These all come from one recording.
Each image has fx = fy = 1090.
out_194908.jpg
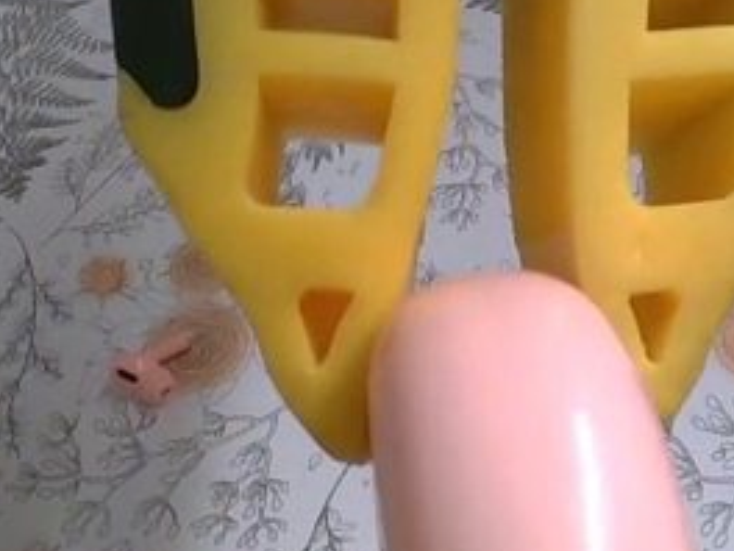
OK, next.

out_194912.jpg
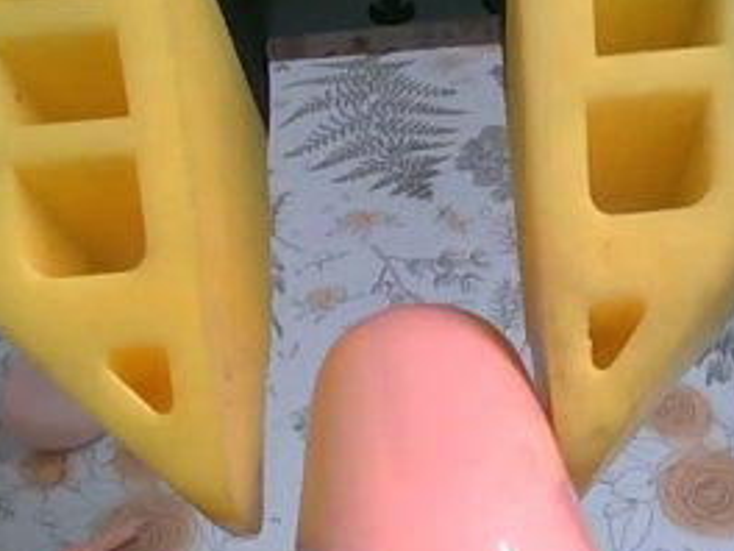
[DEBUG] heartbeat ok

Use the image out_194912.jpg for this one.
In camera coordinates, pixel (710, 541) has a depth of 35.7 cm.
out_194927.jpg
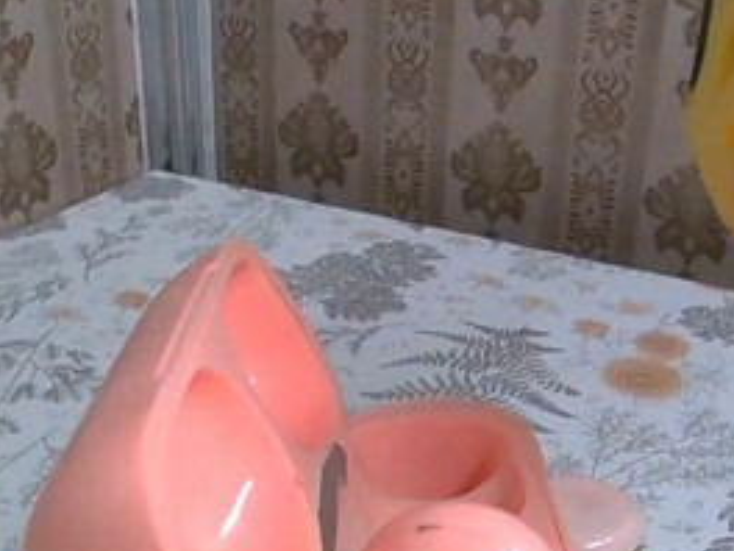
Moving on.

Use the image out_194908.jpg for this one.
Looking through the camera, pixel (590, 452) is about 7.2 cm away.
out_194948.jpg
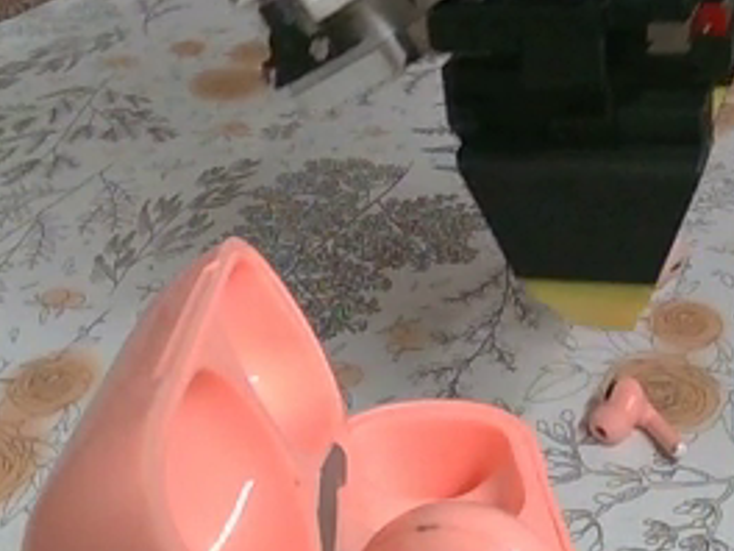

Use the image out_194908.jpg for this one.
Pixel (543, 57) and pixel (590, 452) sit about 3.6 cm from each other.
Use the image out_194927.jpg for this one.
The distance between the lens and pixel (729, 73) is 10.6 cm.
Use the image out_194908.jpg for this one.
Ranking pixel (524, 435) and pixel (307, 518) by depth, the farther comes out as pixel (307, 518).
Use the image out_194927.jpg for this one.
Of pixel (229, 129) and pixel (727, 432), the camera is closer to pixel (727, 432).
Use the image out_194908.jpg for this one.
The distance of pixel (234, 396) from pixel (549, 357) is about 31.1 cm.
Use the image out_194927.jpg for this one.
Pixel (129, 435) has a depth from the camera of 6.3 cm.
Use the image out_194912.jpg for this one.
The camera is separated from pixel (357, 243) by 50.8 cm.
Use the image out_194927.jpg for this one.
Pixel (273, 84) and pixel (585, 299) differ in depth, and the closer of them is pixel (585, 299).
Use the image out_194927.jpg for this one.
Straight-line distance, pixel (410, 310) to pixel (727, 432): 19.0 cm.
